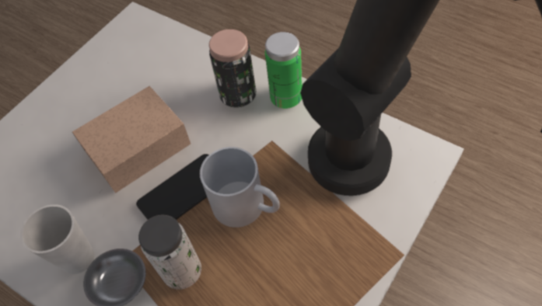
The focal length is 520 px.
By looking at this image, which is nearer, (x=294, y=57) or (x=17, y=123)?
(x=294, y=57)

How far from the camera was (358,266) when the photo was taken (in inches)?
30.82

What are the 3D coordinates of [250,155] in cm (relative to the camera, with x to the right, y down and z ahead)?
(-3.1, 0.4, 78.2)

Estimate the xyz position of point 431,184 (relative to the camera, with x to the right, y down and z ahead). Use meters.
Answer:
(0.265, 0.052, 0.852)

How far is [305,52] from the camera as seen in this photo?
2.166m

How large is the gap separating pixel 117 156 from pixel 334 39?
151.6 cm

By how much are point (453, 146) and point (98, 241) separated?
0.610 meters

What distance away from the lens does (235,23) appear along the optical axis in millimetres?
2289

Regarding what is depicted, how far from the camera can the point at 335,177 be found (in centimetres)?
83.0

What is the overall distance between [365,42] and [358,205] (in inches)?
13.12

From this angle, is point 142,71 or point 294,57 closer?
point 294,57

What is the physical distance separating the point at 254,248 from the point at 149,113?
294mm

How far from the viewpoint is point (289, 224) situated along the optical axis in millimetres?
829

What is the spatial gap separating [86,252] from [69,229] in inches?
1.81

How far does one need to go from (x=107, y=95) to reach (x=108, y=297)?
1.320ft

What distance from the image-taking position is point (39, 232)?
0.772 metres

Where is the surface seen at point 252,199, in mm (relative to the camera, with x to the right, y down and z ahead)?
(-28, 71, 786)

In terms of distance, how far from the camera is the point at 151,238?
681 millimetres

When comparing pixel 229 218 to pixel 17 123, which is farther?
pixel 17 123

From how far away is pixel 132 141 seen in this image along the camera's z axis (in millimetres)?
868

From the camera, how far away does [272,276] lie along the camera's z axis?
0.785m
